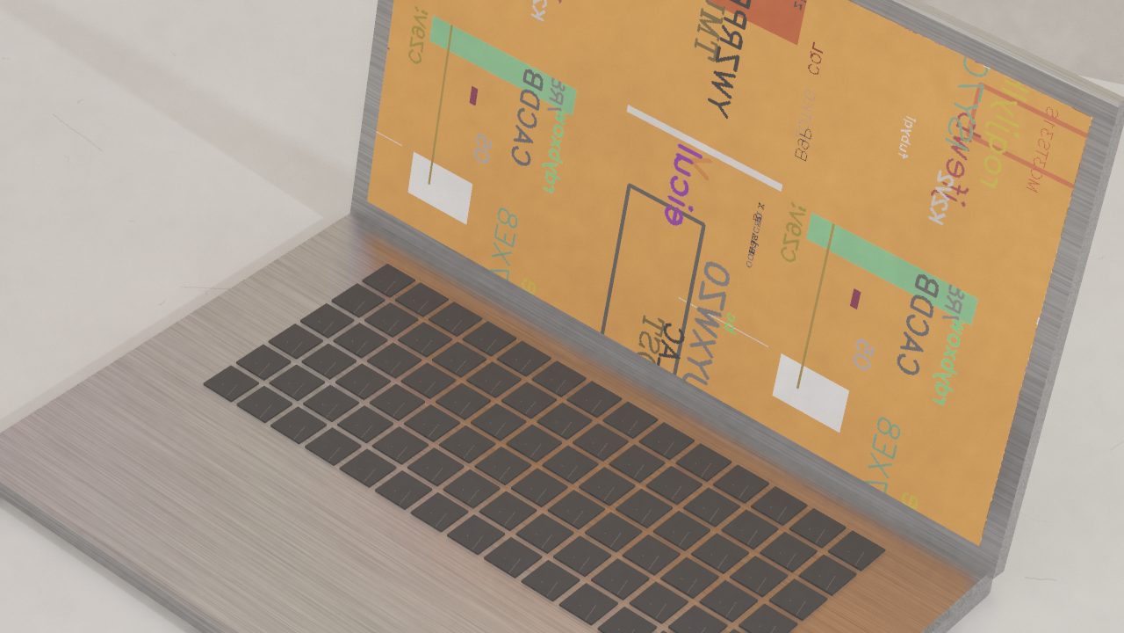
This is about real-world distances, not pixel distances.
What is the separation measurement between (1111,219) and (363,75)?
0.353 meters

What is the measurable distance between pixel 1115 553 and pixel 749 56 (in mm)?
247

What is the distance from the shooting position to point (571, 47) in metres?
1.329

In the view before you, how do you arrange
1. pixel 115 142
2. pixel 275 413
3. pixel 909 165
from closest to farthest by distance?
pixel 909 165
pixel 275 413
pixel 115 142

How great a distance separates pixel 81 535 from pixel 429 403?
15.7 cm

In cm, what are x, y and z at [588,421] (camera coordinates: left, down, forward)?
(-1.1, 4.3, 133.8)

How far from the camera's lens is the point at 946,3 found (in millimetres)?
2665

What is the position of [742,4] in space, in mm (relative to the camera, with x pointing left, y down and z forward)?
(-69, -119, 1265)

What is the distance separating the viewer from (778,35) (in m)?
1.259

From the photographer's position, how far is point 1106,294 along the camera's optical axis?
144.4cm

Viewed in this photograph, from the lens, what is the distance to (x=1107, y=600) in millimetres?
1289

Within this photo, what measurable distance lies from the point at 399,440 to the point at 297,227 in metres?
0.164

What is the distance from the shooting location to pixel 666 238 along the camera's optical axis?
4.365 feet

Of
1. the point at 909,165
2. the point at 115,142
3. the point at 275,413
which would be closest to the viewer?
the point at 909,165

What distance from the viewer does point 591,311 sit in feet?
4.497

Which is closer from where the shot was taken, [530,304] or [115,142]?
[530,304]

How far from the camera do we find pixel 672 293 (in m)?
1.338

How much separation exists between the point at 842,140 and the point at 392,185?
24.5cm

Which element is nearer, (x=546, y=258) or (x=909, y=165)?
(x=909, y=165)

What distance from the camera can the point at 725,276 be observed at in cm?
131.7

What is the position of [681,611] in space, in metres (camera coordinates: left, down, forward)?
(-0.046, 0.112, 1.255)

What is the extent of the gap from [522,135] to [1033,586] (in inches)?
10.97
